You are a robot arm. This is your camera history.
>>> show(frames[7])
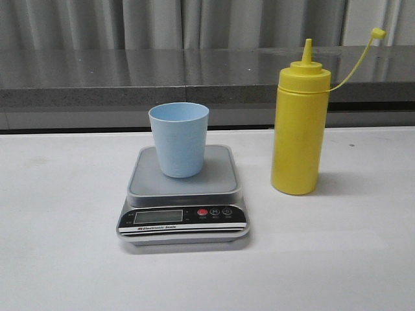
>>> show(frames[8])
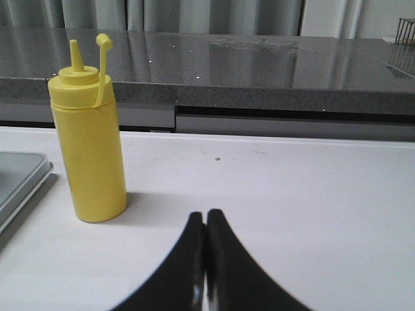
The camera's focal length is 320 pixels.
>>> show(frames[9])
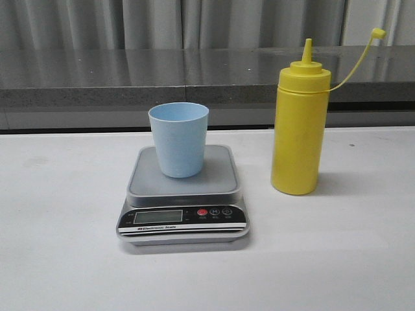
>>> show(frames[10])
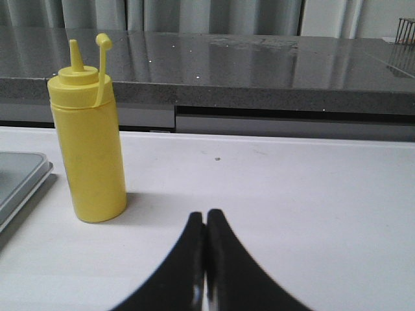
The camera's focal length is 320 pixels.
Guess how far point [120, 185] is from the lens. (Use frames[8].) 14.8 inches
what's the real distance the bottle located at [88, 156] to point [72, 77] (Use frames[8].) 3.1 inches
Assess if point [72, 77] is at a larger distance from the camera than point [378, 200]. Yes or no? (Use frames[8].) no
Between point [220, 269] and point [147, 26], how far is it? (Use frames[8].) 44.7 inches
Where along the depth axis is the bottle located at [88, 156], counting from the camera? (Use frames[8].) 13.0 inches
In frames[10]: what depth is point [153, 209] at 15.7 inches
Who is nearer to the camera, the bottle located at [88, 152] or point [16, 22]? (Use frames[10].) the bottle located at [88, 152]
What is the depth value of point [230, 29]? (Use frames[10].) 44.5 inches
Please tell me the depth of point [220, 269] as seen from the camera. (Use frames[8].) 3.0 inches
